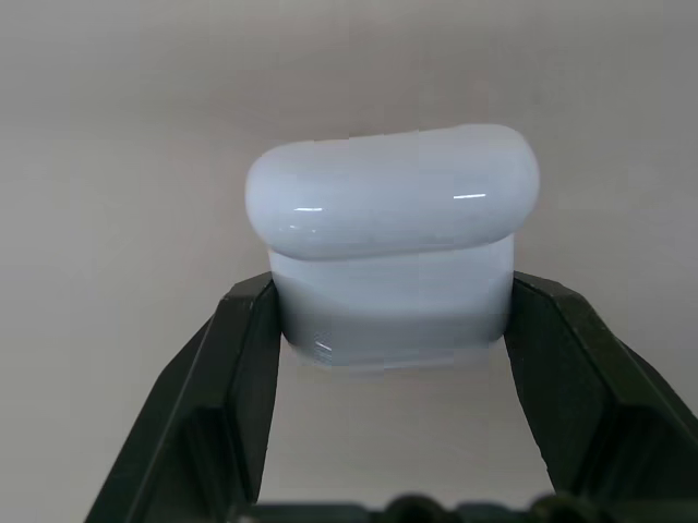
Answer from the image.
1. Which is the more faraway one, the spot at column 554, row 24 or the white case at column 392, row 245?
the spot at column 554, row 24
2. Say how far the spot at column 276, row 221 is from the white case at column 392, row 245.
20 mm
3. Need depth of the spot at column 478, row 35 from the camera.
109 mm
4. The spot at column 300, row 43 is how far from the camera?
111 mm
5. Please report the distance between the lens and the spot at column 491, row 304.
83 mm
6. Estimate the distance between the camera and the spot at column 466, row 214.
69 mm
